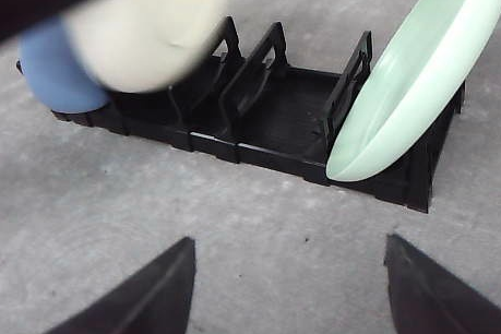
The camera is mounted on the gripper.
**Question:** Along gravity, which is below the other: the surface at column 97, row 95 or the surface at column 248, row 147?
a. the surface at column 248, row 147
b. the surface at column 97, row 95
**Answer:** a

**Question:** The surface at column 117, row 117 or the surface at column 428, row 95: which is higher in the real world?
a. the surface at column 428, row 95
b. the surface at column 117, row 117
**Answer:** a

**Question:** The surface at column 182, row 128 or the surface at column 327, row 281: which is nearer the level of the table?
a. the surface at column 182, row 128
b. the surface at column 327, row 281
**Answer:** b

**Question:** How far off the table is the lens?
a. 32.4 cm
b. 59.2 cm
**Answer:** a

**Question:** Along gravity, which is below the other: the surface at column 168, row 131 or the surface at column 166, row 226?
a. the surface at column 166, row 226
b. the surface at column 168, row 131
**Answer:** a

